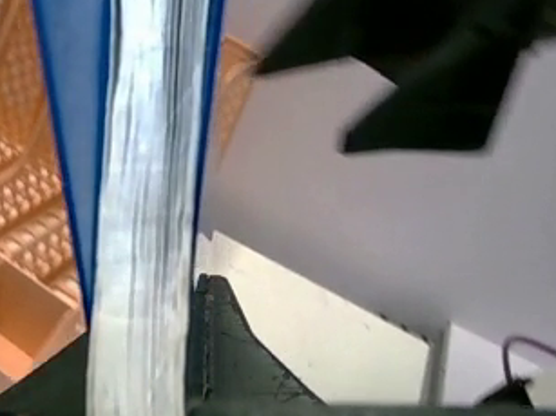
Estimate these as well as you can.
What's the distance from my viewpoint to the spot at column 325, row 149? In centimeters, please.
About 89.7 cm from the camera.
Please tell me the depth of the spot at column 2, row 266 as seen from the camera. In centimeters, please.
Roughly 60.8 cm from the viewpoint.
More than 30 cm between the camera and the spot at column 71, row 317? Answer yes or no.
Yes.
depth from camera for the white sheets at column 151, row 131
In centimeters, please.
Roughly 7.8 cm from the viewpoint.
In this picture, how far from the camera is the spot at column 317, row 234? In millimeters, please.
It's about 949 mm away.
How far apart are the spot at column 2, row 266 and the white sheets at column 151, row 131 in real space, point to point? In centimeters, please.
I get 58.1 cm.
